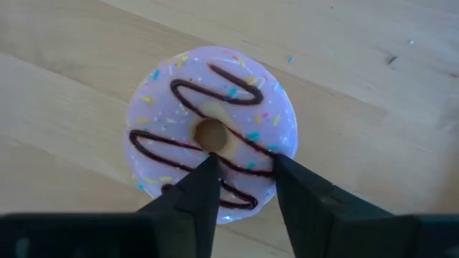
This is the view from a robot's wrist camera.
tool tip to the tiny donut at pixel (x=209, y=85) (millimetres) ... 43
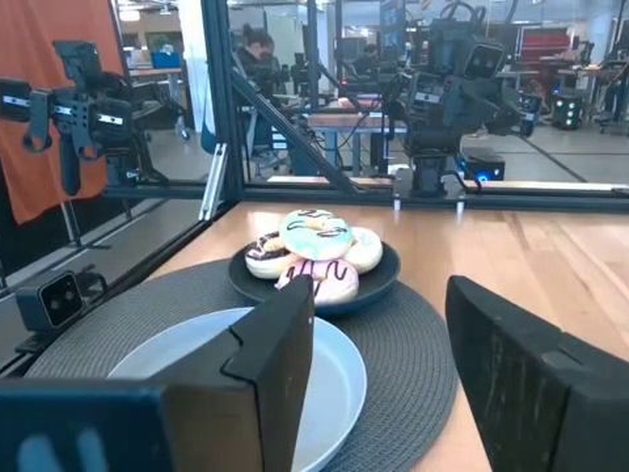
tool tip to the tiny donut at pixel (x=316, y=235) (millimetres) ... 359
